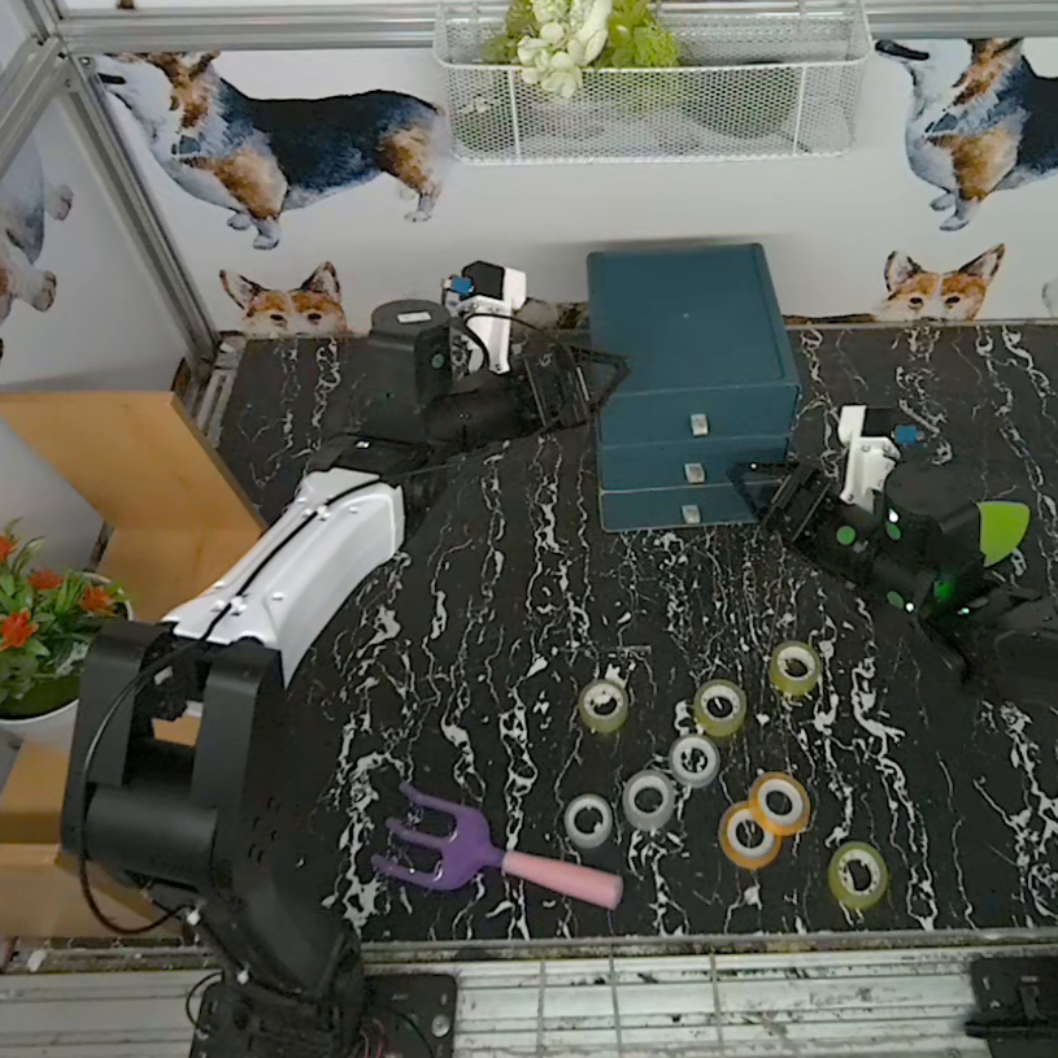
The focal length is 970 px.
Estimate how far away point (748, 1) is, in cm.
94.9
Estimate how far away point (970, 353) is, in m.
1.226
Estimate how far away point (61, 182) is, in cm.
96.9
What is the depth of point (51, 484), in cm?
90.0
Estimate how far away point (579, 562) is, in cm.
102.8
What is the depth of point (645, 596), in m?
1.000
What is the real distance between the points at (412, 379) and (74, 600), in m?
0.333
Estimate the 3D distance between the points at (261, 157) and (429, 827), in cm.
72.3
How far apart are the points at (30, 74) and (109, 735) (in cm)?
68.9
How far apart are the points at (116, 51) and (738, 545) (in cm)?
81.0
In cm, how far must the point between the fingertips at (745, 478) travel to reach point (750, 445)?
8.5
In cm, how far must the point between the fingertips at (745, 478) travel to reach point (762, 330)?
15.5
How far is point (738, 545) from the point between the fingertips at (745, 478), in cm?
18.3
